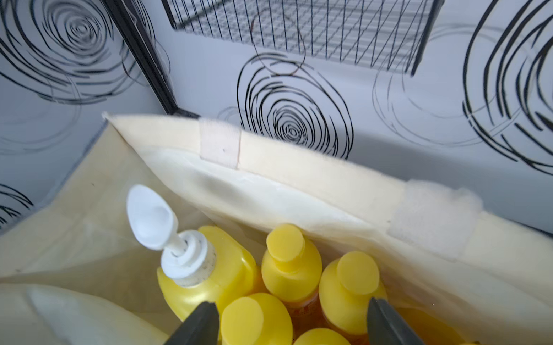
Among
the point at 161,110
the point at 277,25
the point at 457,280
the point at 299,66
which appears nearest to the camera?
the point at 457,280

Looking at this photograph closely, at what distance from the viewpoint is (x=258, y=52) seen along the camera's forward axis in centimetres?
49.5

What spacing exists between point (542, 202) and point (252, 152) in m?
0.489

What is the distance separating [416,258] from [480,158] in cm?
35.1

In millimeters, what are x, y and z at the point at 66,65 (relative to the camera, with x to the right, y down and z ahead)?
(-463, -220, 562)

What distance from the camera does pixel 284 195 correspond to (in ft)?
0.598

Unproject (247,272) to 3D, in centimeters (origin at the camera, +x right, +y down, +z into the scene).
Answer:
(-2.3, 7.6, 19.5)

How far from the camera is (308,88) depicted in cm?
48.3

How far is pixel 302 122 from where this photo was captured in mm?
549

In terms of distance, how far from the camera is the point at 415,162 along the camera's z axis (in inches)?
17.56

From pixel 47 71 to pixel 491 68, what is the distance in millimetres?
807

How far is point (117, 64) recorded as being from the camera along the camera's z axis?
642 mm

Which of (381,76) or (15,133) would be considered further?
(15,133)

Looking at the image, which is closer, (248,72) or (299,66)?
(299,66)

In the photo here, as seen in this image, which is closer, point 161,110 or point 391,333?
point 391,333

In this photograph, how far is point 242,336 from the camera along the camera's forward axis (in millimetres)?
144

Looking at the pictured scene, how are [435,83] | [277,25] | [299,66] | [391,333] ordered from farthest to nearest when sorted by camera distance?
[299,66], [277,25], [435,83], [391,333]

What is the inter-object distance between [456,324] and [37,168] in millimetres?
789

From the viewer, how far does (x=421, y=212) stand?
13.0cm

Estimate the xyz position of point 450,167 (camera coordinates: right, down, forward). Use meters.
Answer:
(0.317, -0.009, 0.412)

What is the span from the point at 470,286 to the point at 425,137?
1.113ft

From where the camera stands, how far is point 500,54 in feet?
0.922

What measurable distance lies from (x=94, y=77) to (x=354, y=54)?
2.007 feet
